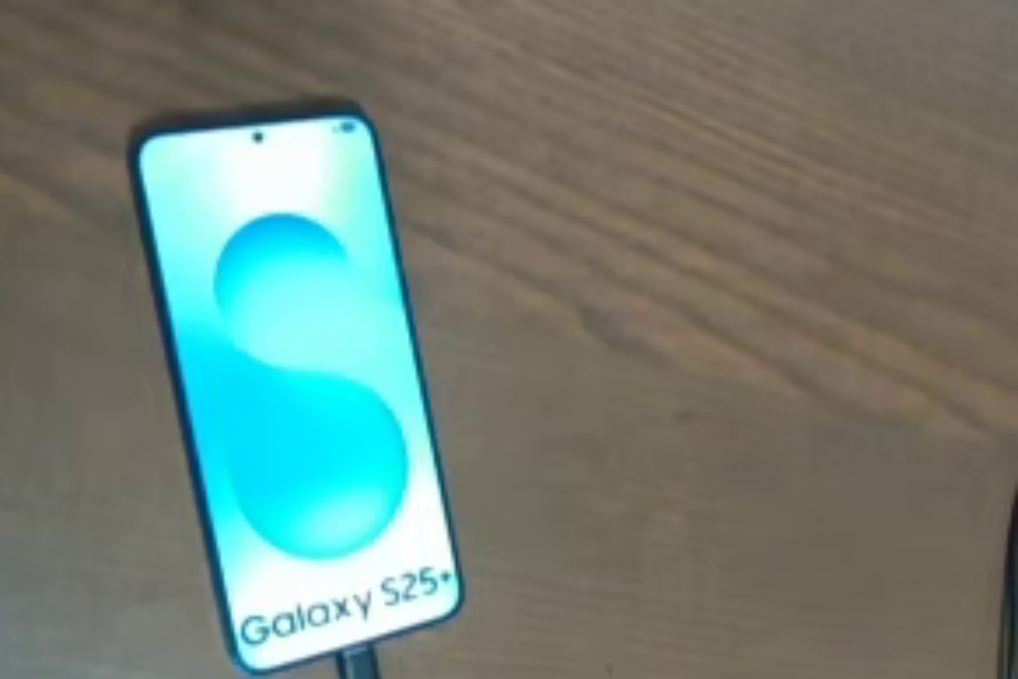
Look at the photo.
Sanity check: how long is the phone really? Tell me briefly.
It comes to about 16.1 centimeters.
